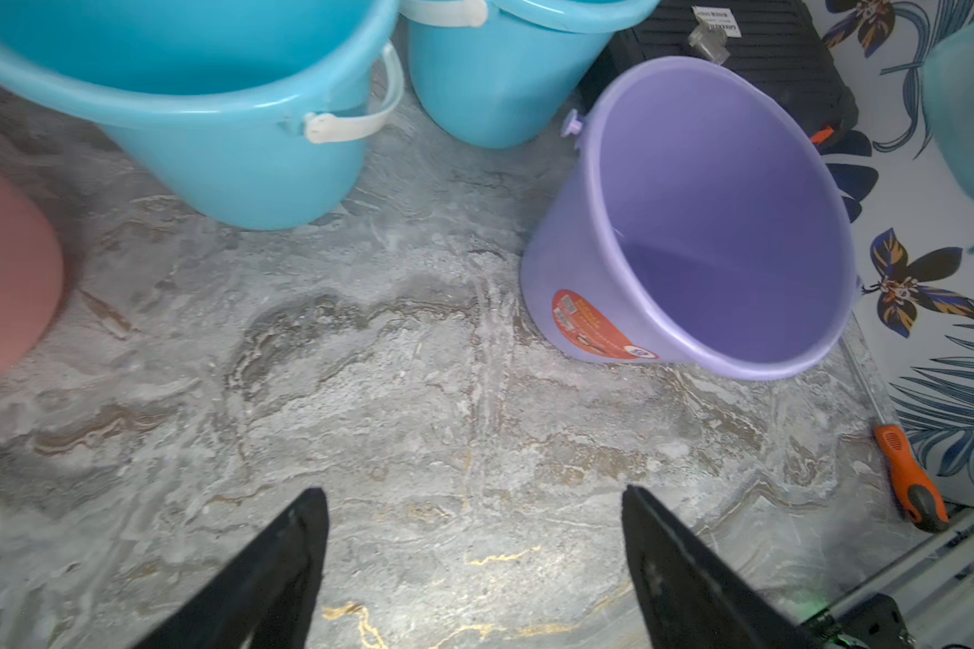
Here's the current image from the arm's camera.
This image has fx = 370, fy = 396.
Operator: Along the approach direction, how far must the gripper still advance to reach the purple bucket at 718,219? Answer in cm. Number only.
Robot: 24.0
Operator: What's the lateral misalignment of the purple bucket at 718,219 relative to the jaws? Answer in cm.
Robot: right: 19.8
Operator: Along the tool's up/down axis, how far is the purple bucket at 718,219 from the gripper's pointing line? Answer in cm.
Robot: up: 0.7
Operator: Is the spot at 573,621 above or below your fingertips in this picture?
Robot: below
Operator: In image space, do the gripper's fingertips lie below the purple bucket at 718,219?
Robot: yes
